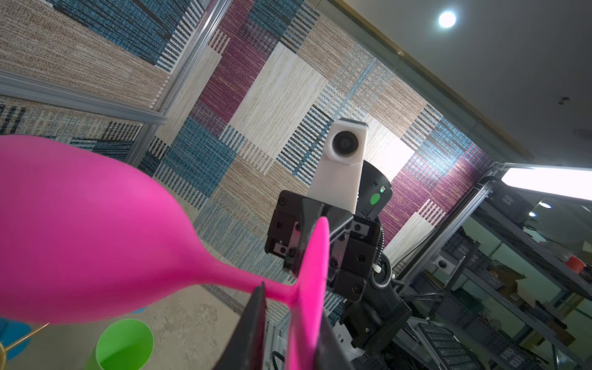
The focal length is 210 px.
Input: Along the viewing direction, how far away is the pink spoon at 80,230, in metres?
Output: ~0.086 m
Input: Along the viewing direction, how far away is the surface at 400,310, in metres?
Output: ~0.426 m
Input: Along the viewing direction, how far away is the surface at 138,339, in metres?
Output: ~0.376 m
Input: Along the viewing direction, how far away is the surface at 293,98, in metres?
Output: ~0.689 m
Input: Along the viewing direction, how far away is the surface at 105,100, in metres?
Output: ~0.489 m
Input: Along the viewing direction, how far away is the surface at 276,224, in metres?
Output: ~0.215 m
